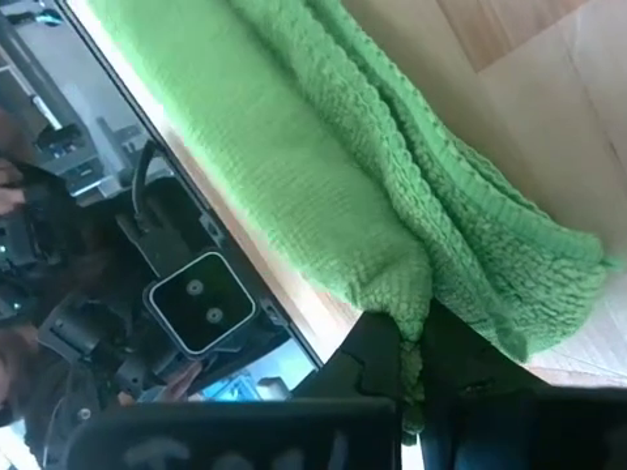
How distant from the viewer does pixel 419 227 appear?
9.6cm

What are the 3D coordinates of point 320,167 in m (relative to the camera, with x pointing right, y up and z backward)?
(0.002, 0.016, -0.103)

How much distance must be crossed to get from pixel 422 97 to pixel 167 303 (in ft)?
0.619

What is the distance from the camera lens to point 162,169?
0.793 feet

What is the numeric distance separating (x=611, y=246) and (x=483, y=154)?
28 millimetres

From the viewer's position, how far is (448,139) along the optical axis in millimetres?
83

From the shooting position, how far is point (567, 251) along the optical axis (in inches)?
2.90

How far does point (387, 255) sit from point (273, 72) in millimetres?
54

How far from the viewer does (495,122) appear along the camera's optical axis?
74 mm

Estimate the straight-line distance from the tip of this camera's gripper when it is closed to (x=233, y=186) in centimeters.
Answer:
5.2

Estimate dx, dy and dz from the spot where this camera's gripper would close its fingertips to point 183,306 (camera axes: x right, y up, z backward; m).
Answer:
(-0.090, -0.019, -0.126)

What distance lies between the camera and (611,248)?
69 mm

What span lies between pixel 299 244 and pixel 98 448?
68mm

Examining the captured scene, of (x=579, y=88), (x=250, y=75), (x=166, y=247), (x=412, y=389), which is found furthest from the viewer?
(x=166, y=247)

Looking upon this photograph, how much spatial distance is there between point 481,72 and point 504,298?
49 millimetres

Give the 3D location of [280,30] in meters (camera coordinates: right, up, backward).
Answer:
(-0.008, 0.049, -0.102)

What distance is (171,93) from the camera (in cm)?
11.4

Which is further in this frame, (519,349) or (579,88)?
(519,349)

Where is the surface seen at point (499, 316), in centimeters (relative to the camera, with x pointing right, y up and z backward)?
(4.3, -1.9, -9.4)

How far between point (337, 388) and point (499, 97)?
0.055m

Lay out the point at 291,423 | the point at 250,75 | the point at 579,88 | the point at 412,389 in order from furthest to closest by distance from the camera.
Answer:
1. the point at 250,75
2. the point at 412,389
3. the point at 579,88
4. the point at 291,423

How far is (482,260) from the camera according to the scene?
0.091 meters

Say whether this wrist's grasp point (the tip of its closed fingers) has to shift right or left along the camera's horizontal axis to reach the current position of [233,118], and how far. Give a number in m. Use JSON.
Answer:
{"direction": "left", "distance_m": 0.041}

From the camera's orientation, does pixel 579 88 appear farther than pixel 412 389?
No

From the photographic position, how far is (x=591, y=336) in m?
0.083

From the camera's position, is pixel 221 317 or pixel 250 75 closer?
pixel 250 75

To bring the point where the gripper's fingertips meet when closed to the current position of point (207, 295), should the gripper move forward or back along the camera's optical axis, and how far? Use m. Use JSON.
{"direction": "forward", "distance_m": 0.130}
